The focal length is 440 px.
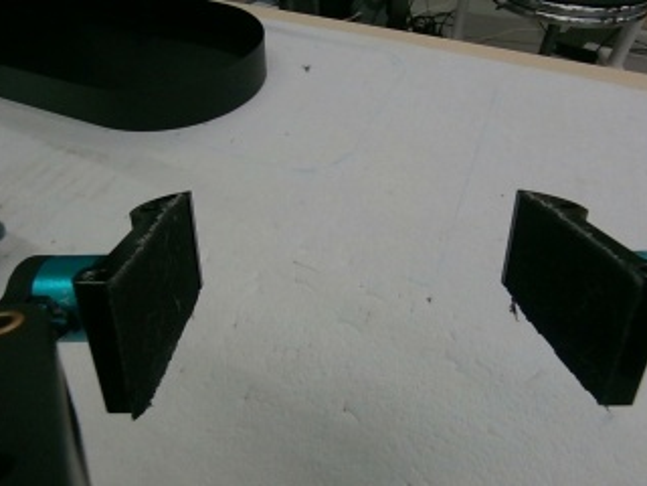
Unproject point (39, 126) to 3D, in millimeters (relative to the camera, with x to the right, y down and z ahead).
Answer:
(-191, -78, 290)

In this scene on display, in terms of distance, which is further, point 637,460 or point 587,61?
point 587,61

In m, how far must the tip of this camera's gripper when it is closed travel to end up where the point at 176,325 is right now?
0.044

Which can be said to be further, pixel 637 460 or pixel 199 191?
pixel 199 191

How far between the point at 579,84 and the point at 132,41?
0.368 m

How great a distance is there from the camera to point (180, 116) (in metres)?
0.284

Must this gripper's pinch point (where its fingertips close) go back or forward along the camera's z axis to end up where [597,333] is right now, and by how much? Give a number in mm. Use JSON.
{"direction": "back", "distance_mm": 32}

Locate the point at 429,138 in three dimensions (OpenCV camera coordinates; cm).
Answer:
(6.8, -6.7, 28.3)

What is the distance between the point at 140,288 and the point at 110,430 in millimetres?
108

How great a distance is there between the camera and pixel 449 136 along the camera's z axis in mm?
284

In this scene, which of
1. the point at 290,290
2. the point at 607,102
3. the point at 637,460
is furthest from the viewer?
the point at 607,102

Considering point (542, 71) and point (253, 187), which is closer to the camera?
point (253, 187)

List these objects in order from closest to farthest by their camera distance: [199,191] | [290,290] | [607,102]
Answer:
[290,290] → [199,191] → [607,102]

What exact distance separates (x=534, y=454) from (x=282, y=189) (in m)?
0.171

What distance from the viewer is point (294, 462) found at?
150 mm

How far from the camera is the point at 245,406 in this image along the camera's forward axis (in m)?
0.164

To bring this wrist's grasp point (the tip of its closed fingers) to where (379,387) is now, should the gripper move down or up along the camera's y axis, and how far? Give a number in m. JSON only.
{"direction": "down", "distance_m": 0.049}

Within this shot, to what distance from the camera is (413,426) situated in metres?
0.159

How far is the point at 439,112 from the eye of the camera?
304 mm

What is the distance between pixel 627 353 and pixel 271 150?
22.8cm

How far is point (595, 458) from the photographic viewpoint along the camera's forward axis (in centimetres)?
15.2

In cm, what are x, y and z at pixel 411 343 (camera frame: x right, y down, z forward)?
(3.6, 4.1, 18.2)

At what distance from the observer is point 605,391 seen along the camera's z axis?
0.257ft

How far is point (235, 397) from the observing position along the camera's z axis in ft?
0.543

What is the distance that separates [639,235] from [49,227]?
0.305 metres

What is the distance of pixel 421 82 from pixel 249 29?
0.141m

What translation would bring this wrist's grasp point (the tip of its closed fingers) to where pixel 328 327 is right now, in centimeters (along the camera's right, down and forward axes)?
(-0.5, 2.9, 7.5)
